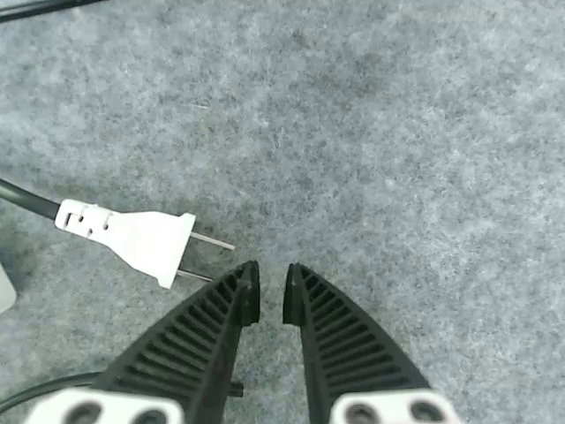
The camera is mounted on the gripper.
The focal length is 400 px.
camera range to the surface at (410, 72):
15 cm
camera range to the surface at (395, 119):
15 cm
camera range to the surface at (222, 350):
9 cm
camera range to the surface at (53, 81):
14 cm
